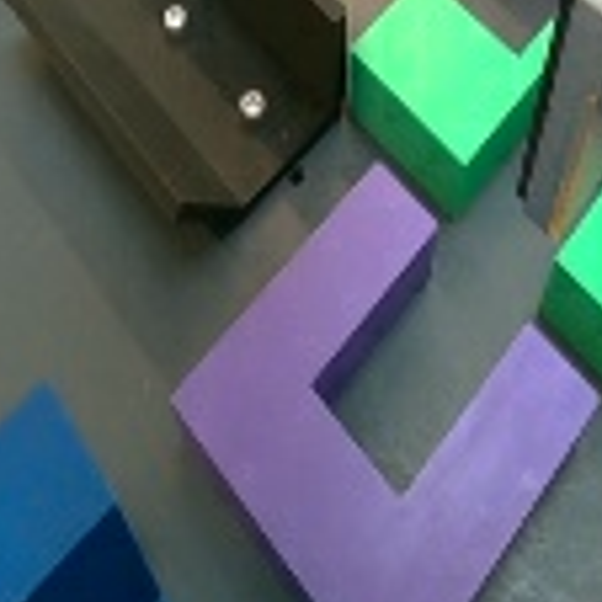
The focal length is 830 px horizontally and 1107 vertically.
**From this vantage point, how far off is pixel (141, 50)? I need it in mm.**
355

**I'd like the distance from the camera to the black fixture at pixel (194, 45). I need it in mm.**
356

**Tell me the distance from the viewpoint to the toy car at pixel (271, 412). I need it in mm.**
No toy car visible.

